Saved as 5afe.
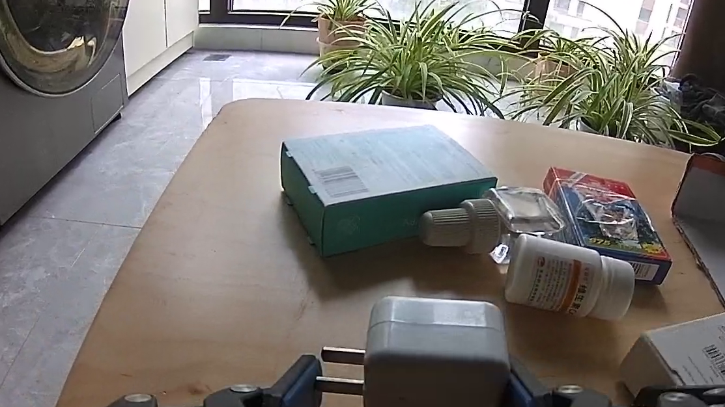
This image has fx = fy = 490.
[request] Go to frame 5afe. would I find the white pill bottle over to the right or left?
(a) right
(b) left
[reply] a
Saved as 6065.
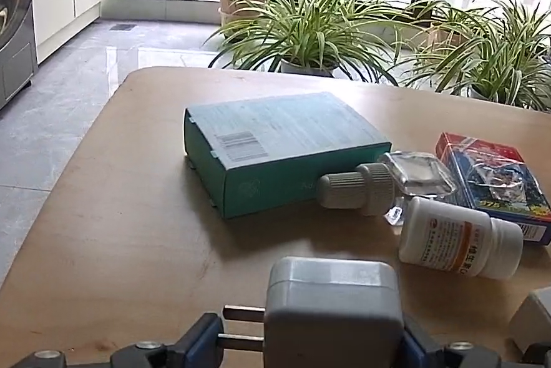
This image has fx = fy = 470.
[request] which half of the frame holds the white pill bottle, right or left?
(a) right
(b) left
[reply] a
